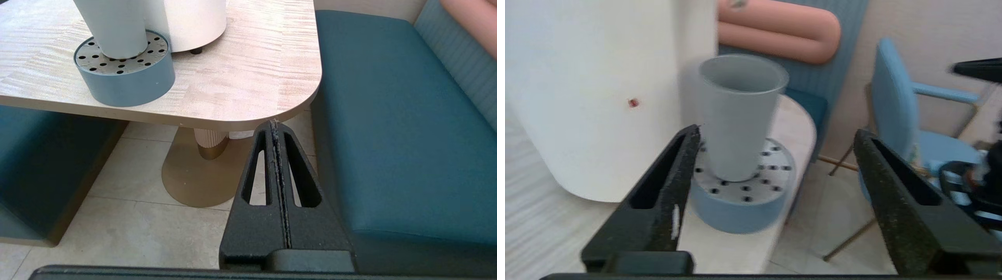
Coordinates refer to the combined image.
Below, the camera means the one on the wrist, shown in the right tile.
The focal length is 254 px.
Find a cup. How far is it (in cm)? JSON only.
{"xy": [742, 117], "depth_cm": 21.5}
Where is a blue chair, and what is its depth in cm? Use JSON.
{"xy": [897, 117], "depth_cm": 61.5}
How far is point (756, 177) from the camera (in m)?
0.28
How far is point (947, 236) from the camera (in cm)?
6.6
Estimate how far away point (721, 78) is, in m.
0.25
